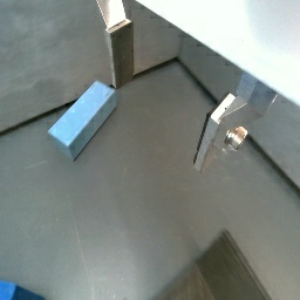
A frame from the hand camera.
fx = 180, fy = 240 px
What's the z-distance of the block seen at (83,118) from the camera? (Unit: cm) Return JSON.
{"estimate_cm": 25.8}
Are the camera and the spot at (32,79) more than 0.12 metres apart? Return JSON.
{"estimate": true}
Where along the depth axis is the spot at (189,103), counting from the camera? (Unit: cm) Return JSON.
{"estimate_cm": 31.0}
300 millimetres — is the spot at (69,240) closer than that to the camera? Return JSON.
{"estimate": true}
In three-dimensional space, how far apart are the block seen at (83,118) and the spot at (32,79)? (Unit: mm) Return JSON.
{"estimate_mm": 104}
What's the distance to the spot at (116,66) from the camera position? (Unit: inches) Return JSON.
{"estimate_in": 6.4}
